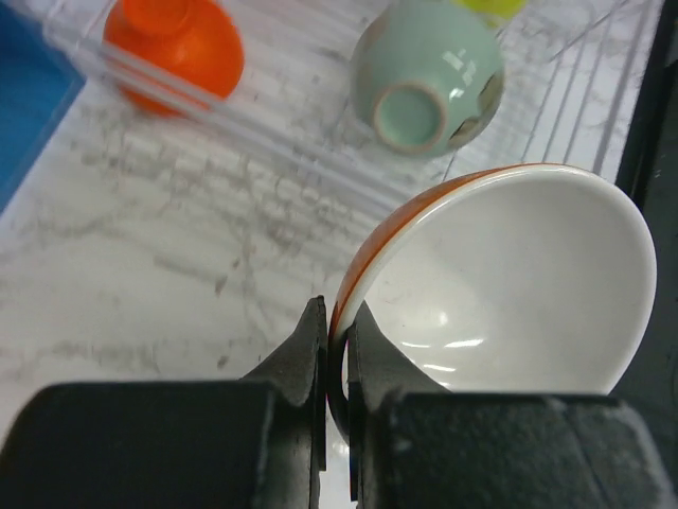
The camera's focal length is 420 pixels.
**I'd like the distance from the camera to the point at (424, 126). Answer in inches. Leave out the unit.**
11.3

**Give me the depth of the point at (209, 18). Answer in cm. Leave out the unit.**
31.3

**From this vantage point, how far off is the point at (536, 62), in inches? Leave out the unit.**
17.1

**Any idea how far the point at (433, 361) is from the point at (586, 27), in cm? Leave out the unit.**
47.4

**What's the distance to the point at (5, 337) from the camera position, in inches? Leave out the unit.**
12.2

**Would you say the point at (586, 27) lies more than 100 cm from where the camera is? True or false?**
false

